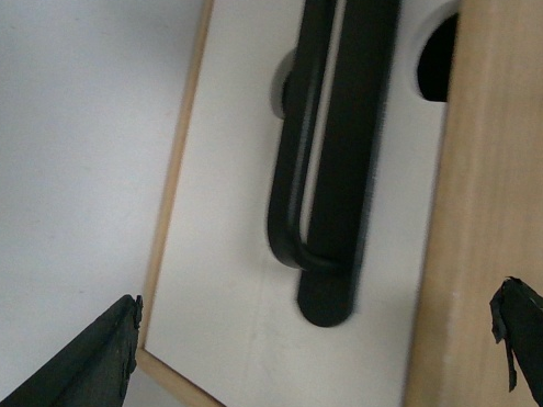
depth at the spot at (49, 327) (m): 0.268
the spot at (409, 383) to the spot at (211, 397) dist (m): 0.109
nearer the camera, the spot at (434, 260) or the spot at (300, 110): spot at (434, 260)
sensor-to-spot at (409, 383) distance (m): 0.129
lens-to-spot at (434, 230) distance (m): 0.133
